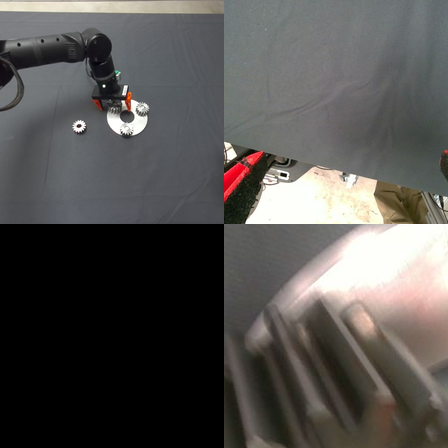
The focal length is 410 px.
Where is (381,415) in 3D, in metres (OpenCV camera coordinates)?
(0.007, 0.012, 0.062)

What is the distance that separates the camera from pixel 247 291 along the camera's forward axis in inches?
3.32

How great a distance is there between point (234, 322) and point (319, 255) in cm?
2.3

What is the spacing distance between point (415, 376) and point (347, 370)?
1.2 cm

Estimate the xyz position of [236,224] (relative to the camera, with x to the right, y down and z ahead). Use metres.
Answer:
(-0.019, -0.021, 0.075)

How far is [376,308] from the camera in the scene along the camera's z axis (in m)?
0.09

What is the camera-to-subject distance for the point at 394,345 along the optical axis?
0.253 ft

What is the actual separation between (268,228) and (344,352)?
2.9cm

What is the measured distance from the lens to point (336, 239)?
8.5cm

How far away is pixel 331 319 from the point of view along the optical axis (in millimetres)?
77

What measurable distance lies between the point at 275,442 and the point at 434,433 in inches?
1.08

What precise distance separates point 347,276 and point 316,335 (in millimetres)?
14

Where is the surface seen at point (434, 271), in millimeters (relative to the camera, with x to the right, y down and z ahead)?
(21, -14, 90)

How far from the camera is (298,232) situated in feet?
0.27

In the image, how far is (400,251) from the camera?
8.4 cm

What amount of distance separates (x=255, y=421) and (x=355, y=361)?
19 mm

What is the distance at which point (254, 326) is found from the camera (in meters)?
0.09

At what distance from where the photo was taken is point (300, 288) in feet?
0.27
